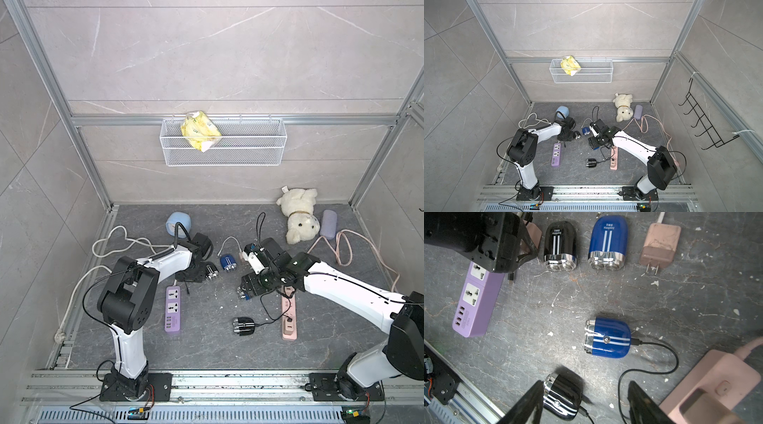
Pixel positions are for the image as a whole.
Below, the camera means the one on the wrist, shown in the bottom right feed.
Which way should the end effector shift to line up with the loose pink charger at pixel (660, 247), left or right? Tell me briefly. Right.
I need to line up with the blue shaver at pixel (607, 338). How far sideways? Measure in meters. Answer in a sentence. It's 0.028 meters right.
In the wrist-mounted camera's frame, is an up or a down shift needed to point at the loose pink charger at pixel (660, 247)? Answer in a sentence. The gripper should go up.
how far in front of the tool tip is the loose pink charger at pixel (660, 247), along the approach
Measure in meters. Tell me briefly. Around 0.123 meters forward.
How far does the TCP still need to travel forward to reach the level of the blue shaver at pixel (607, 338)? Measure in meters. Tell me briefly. Roughly 0.079 meters ahead of the tips.
